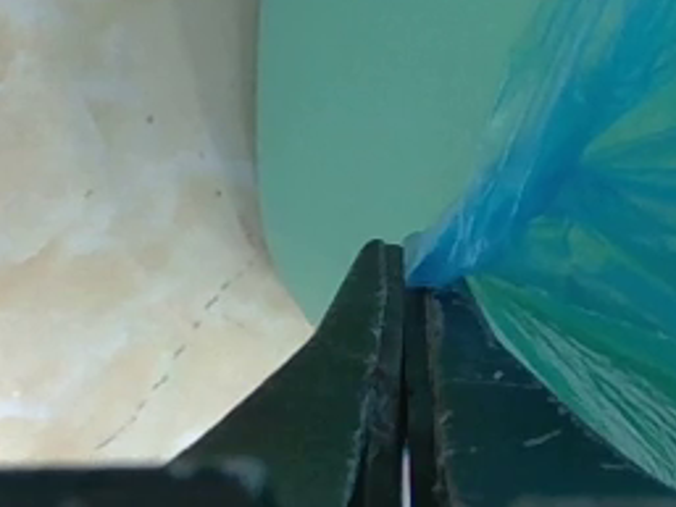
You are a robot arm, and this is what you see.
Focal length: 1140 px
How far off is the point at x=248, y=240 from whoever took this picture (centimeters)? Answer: It's roughly 24.5 centimeters from the lens.
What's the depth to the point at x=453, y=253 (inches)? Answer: About 6.0 inches.
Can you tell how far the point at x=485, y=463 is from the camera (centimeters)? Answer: That's 8.5 centimeters.
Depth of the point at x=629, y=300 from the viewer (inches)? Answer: Estimated at 7.3 inches.
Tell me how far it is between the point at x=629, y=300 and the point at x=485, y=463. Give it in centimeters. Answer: It's about 10.6 centimeters.
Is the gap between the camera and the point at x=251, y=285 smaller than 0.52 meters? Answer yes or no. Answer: yes
